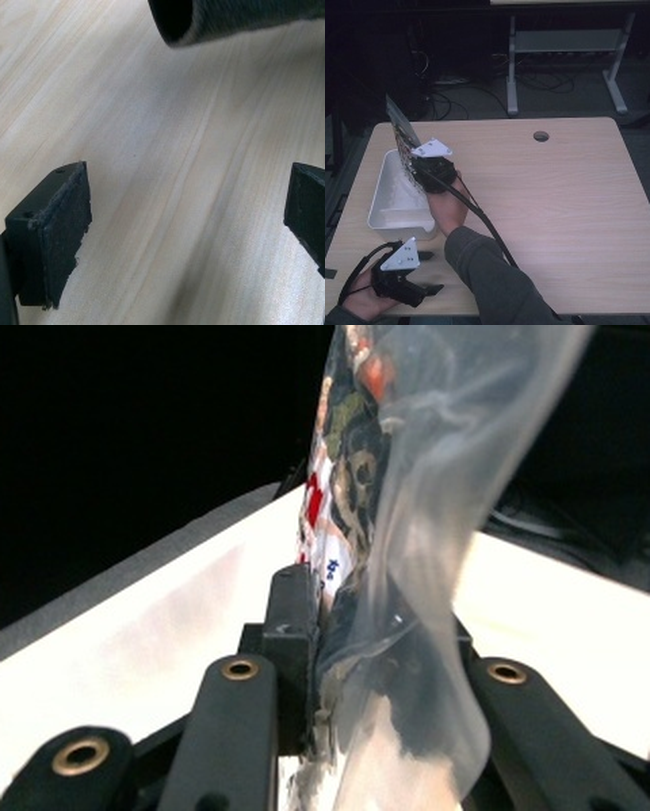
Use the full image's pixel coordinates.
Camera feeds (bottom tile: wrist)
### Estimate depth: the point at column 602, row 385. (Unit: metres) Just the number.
1.305

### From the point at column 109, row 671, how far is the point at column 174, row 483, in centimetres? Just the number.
96.2

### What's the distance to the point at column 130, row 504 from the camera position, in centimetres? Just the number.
100.6

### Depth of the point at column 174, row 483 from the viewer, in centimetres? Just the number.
108.3

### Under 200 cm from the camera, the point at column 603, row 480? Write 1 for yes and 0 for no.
1

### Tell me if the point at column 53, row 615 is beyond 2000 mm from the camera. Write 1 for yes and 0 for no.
0

